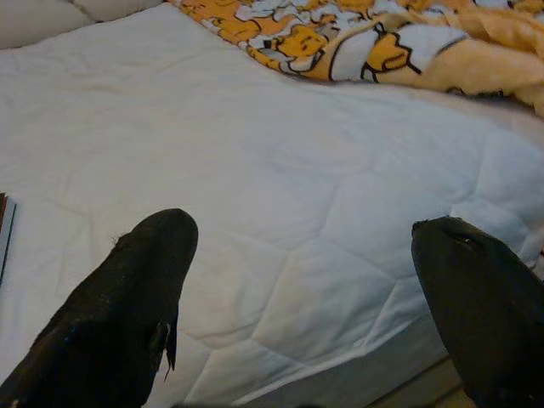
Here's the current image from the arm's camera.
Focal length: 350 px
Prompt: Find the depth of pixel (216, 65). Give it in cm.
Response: ~66.7 cm

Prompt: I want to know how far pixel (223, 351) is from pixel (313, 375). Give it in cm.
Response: ~9.5 cm

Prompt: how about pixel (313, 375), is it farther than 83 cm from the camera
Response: Nope

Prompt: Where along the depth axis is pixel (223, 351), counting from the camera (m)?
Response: ~0.301 m

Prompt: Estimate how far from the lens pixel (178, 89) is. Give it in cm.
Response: ~61.5 cm

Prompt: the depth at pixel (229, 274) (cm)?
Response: ~32.7 cm

